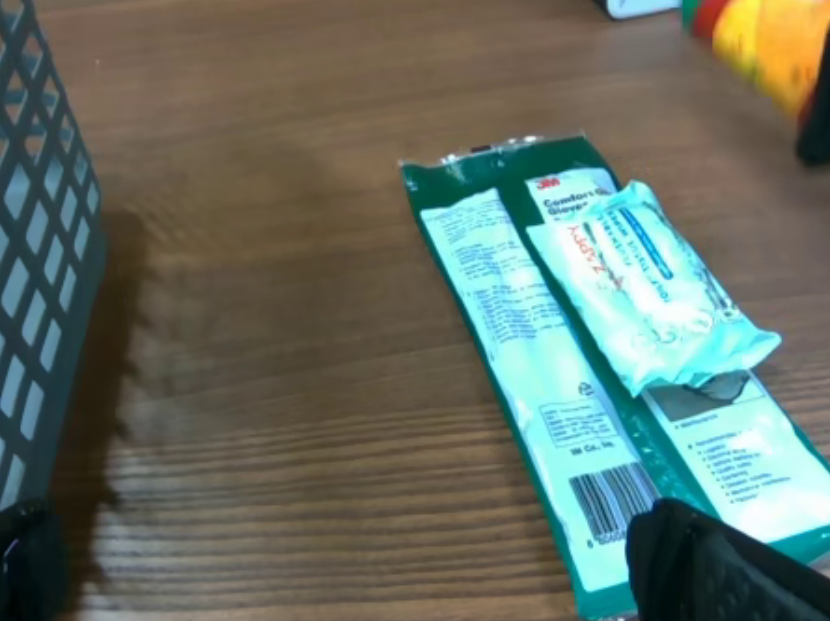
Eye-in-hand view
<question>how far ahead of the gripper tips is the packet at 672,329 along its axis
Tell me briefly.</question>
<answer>Looking down the gripper's axis, the fingertips are behind the packet at 672,329 by 192 millimeters.</answer>
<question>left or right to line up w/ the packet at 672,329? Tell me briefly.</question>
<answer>Aligning the TCP with the packet at 672,329 requires a shift to the right.</answer>
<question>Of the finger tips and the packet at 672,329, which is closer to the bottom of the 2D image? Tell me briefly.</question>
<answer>The finger tips are nearer the bottom of the 2D image than the packet at 672,329.</answer>
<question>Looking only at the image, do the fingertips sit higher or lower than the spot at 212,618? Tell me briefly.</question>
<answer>In the image, the fingertips appear higher than the spot at 212,618.</answer>
